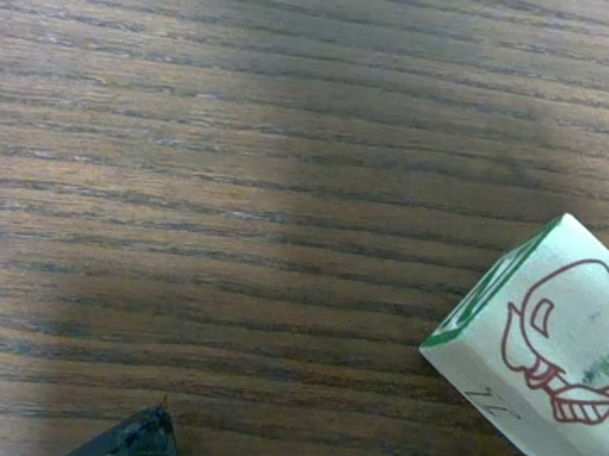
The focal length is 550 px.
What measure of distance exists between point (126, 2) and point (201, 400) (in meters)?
0.087

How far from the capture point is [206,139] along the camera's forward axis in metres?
0.121

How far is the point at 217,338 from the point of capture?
0.363 ft

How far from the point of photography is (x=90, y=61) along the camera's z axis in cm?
12.6

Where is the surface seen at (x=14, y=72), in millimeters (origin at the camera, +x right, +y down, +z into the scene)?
(-58, -32, 125)

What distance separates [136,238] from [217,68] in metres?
0.041

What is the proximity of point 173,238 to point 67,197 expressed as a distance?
2.2 cm

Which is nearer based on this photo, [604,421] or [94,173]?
[604,421]

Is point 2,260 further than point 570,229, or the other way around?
point 2,260

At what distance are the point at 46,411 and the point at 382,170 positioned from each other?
79 mm

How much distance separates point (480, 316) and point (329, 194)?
0.153 ft

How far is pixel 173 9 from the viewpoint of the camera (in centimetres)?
12.9

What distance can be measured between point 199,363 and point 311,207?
38 millimetres

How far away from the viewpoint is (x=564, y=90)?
126 millimetres

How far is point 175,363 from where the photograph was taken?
0.359 ft

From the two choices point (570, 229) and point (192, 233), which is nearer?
point (570, 229)

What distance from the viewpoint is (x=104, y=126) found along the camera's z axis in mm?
122

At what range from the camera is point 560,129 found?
0.404 feet

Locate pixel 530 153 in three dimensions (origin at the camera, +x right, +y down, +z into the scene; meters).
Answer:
(0.052, -0.017, 0.121)

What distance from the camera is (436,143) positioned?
122mm

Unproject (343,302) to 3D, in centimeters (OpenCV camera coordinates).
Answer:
(0.8, 1.5, 11.2)
